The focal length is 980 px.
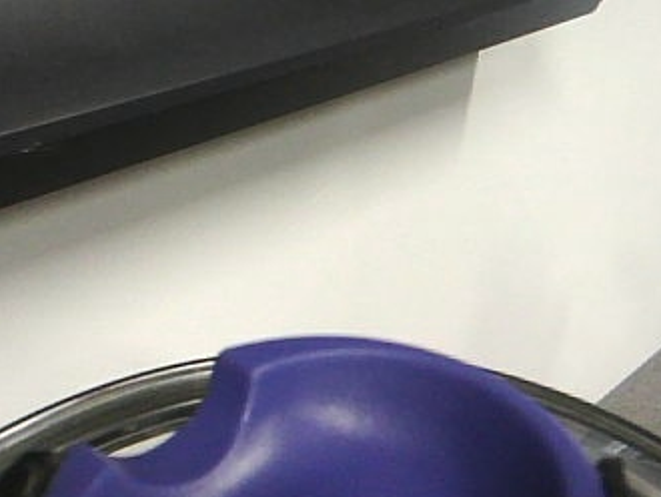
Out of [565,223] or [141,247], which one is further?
[565,223]

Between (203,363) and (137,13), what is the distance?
158mm

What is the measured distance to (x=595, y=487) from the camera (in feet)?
0.34

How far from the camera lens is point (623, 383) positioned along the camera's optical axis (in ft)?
2.39

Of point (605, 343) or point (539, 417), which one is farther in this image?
point (605, 343)

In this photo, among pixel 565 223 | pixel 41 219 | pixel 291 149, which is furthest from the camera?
pixel 565 223

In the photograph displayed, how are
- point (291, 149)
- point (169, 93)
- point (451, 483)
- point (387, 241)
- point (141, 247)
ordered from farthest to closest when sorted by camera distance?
point (387, 241), point (291, 149), point (141, 247), point (169, 93), point (451, 483)

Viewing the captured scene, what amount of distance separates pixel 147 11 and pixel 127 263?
0.11 m

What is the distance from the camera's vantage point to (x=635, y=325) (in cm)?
73.3

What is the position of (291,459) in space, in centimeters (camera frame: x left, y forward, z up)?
(0.4, 11.1, -2.4)

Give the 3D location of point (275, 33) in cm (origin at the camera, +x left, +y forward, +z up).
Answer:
(1.9, 33.7, 7.4)

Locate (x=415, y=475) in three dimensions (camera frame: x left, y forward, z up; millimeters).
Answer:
(-9, 109, -25)

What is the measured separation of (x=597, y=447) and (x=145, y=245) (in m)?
0.24

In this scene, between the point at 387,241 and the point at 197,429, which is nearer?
the point at 197,429

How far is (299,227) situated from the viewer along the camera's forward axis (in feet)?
1.47

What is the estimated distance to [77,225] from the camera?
1.182ft

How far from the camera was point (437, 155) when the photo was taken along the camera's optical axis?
51.2 centimetres

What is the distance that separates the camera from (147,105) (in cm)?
29.1

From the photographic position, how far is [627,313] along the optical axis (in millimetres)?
720

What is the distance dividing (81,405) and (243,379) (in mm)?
71

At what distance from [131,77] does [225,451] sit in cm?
20.4

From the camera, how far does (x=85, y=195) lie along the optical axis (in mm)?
361

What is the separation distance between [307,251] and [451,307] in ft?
0.41
